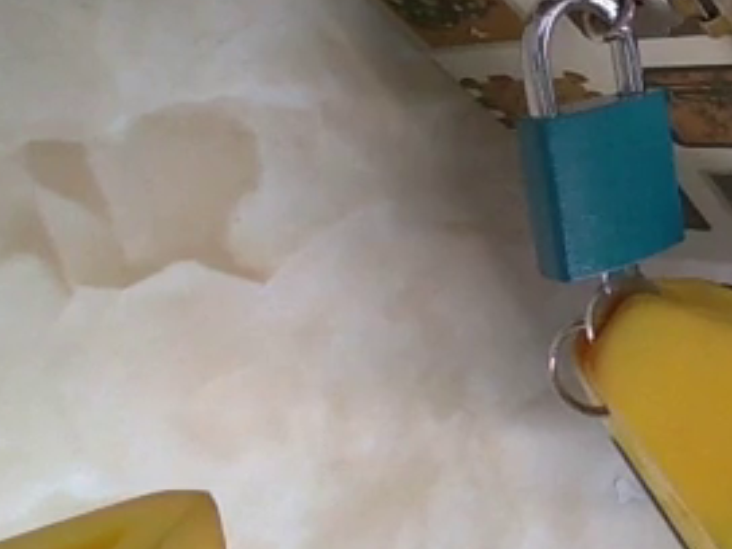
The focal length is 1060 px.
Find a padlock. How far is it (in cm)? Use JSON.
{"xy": [601, 157], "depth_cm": 15.6}
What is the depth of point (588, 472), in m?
0.26
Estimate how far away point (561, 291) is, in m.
0.25
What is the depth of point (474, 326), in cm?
21.9
